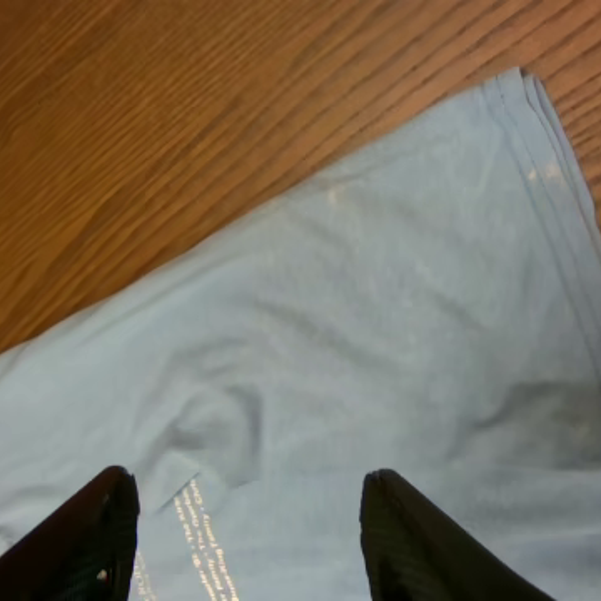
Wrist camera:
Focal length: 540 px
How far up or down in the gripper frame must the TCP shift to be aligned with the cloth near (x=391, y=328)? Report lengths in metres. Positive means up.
-0.054
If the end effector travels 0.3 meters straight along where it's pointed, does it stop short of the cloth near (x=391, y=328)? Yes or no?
No.
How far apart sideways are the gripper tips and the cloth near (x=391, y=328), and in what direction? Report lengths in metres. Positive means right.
0.071
